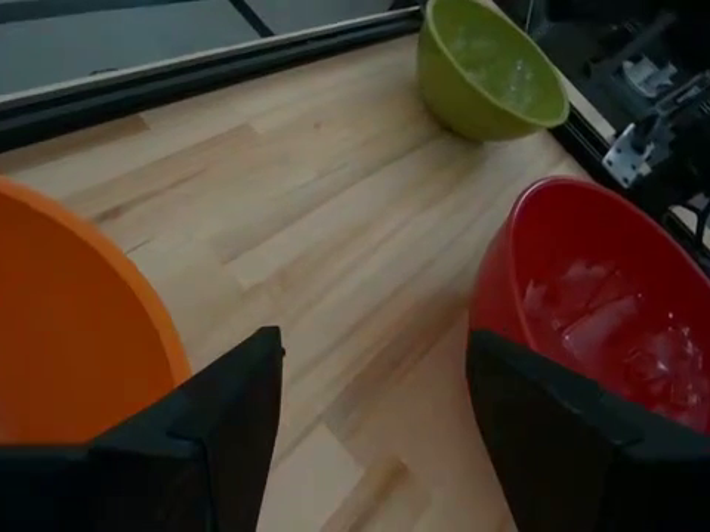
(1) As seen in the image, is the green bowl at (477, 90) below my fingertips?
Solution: No
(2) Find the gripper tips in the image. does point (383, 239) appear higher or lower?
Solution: Higher
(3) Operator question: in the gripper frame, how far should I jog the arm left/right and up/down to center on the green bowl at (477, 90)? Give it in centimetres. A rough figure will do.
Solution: 12 centimetres to the right, 6 centimetres up
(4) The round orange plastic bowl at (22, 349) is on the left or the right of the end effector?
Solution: Left
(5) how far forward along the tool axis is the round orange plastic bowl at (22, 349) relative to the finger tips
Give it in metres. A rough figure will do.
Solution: Approximately 0.10 metres
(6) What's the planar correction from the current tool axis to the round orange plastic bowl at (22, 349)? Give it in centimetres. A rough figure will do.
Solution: 16 centimetres to the left, 6 centimetres down
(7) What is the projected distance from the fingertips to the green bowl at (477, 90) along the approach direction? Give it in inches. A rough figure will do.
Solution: Approximately 15 inches
